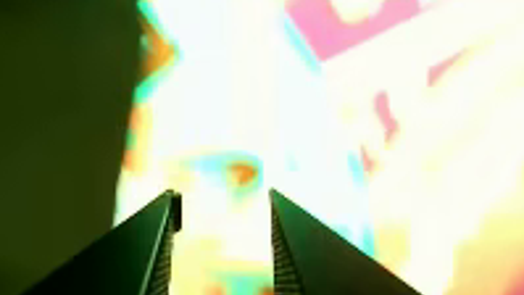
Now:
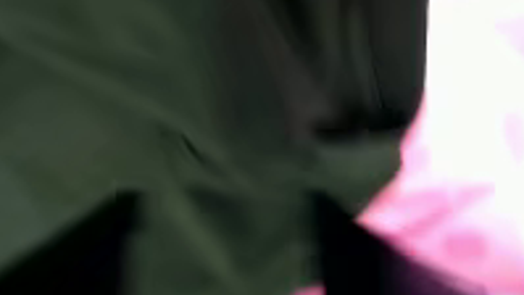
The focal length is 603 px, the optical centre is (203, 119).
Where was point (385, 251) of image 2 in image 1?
on the gripper
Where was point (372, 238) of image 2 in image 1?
on the gripper
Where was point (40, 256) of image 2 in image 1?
on the gripper
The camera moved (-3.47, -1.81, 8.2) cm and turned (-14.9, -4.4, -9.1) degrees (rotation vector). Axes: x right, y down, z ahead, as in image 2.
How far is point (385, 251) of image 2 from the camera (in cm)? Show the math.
Match in image 1: it moves with the camera, so can't triangulate
Depth by eye ≈ 12.6 cm
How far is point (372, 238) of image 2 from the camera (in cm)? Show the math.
Match in image 1: it moves with the camera, so can't triangulate
Depth by eye ≈ 13.3 cm
